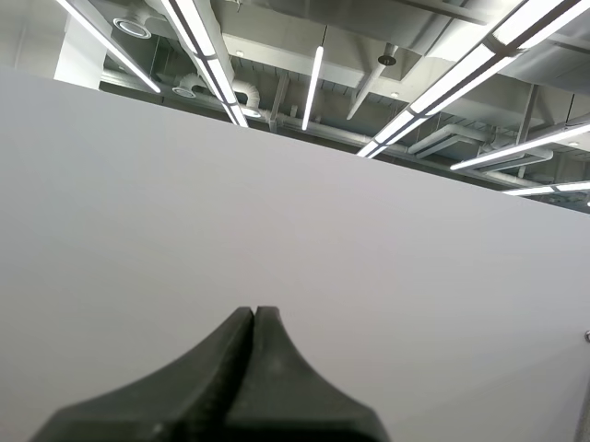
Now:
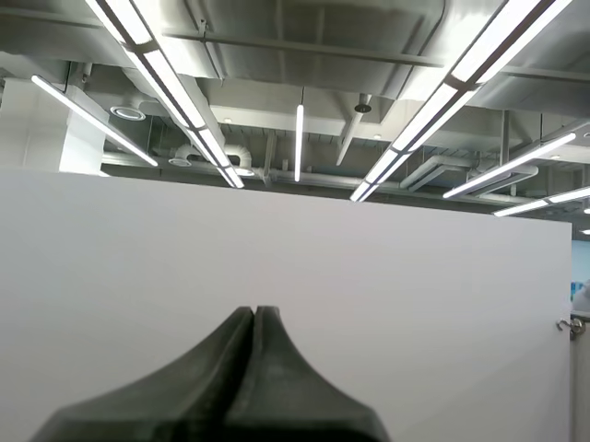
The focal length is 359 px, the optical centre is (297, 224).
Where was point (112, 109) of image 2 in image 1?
[116, 21]
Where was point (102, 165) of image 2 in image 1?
[101, 83]
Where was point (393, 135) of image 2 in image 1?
[412, 96]
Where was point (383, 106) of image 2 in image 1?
[408, 62]
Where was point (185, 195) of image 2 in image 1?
[180, 125]
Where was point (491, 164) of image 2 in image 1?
[507, 142]
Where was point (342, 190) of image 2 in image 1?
[349, 146]
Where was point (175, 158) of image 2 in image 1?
[179, 87]
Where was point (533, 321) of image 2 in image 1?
[559, 328]
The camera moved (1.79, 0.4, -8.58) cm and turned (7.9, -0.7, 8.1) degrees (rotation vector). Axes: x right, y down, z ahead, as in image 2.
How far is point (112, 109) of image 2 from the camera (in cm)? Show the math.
Match in image 1: (116, 21)
Lens distortion: small
Without the rotation = (116, 21) rotated by (-7.9, 0.7, -8.1) degrees = (110, 107)
Disparity in x = 110 − 112 = -2 px, too small to triangulate
Estimated depth ≈ 351.6 cm
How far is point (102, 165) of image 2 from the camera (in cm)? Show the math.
Match in image 1: (101, 83)
Lens distortion: small
Without the rotation = (101, 83) rotated by (-7.9, 0.7, -8.1) degrees = (100, 165)
Disparity in x = 100 − 102 = -2 px, too small to triangulate
Estimated depth ≈ 496.9 cm
